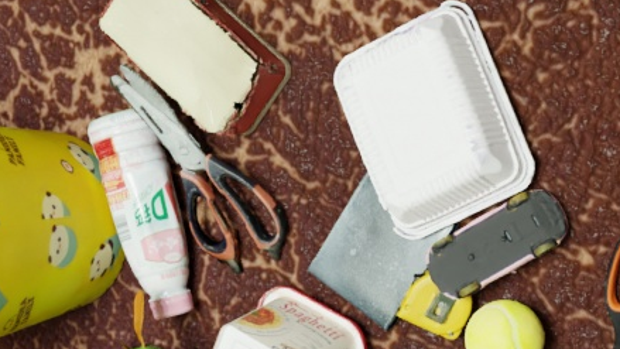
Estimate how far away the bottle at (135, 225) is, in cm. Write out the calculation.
Edges: (116, 112), (178, 316)
Real span across the line of sight: about 20.3 cm
Span in pixels = sqrt((178 - 116)^2 + (316 - 112)^2) = 213 px
Focal length: about 1300 px
Distance from the camera = focal length * real span / span in pixels = 1300 * 20.3 / 213 = 123.9 cm
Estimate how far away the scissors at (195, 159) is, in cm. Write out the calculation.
Edges: (111, 83), (284, 243)
Real span across the line of sight: about 21.8 cm
Span in pixels = sqrt((284 - 111)^2 + (243 - 83)^2) = 236 px
Distance from the camera = focal length * real span / span in pixels = 1300 * 21.8 / 236 = 120.1 cm
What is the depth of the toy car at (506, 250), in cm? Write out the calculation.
Edges: (433, 280), (562, 207)
Real span across the line of sight: about 12.4 cm
Span in pixels = sqrt((562 - 433)^2 + (280 - 207)^2) = 148 px
Distance from the camera = focal length * real span / span in pixels = 1300 * 12.4 / 148 = 108.9 cm
